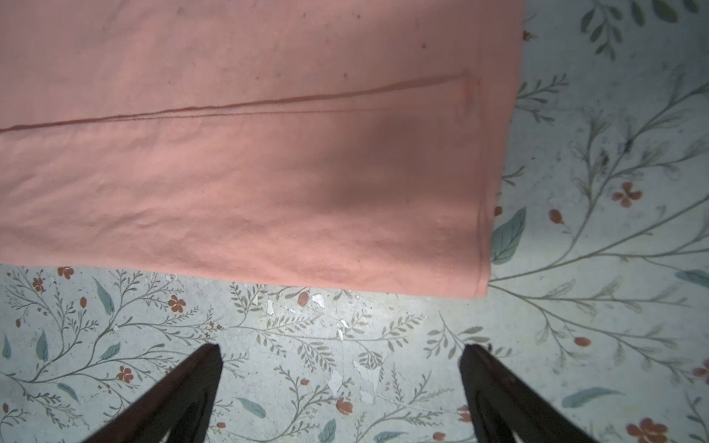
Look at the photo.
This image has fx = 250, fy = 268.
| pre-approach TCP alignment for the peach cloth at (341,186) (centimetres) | right 0.1 / up 3.4 |
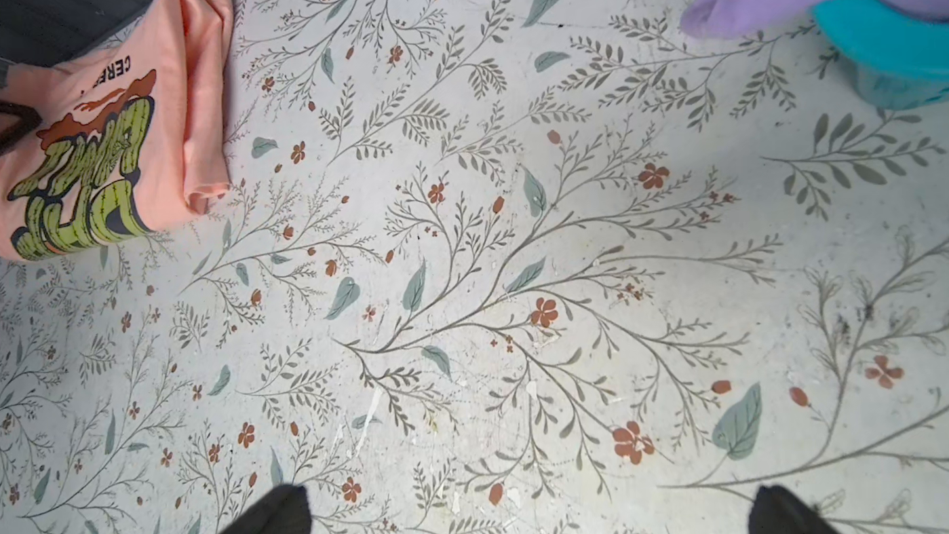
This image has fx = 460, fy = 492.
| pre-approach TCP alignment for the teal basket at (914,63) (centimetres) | right 9.5 / up 7.5 |
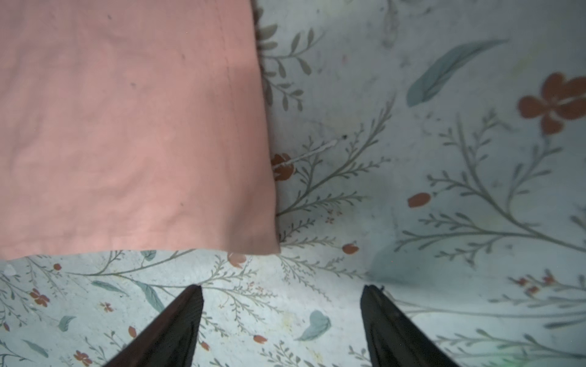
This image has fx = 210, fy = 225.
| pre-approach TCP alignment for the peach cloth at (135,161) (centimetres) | left 7.7 / up 4.6 |
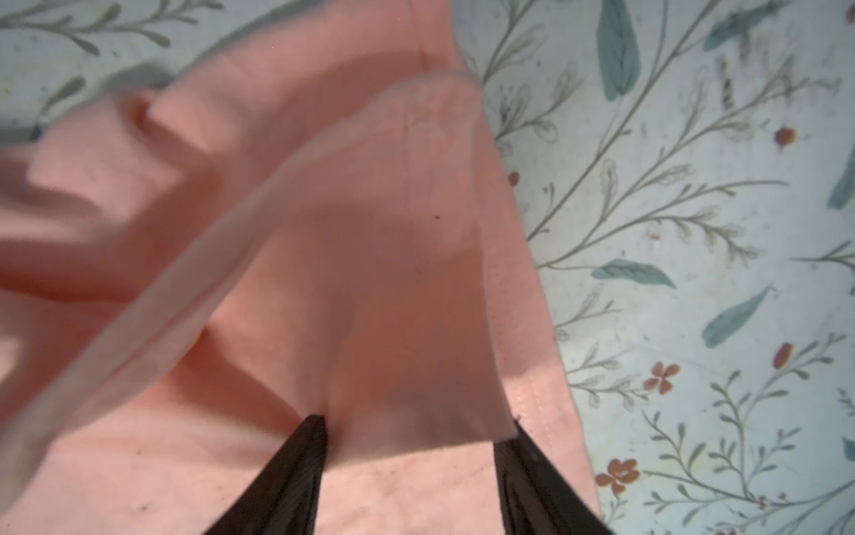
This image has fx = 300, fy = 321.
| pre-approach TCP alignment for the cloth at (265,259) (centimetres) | left 4.5 / up 4.5 |
